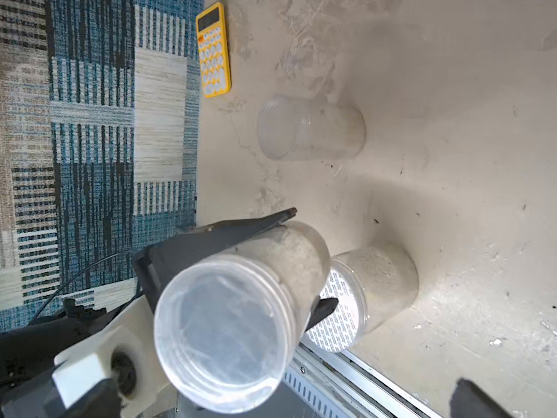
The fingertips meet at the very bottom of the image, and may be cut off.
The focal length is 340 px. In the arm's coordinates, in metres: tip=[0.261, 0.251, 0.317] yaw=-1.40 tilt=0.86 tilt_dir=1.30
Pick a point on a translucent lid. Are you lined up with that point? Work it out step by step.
Translucent lid: pixel (223, 311)
Where the gripper would land if lowered straight down: (535, 239)
Error right in the picture ≈ -0.040 m
Error up in the picture ≈ 0.010 m (measured parallel to the ground, though from here the point appears below the landing spot)
Picture right, in the arm's axes = (cos(yaw), sin(yaw)) = (cos(-1.40), sin(-1.40)) = (0.170, -0.985)
Picture up, in the arm's axes = (-sin(yaw), cos(yaw)) = (0.985, 0.170)
Move = error right · picture right + error up · picture up = -0.040 · (0.170, -0.985) + 0.010 · (0.985, 0.170) = (0.003, 0.041) m
Target = tip + move = (0.261, 0.251) + (0.003, 0.041) = (0.264, 0.292) m
Distance to move = √(0.003² + 0.041²) = 0.041 m
Lined up (within 0.02 m)? 0.041 ≥ 0.02, so no
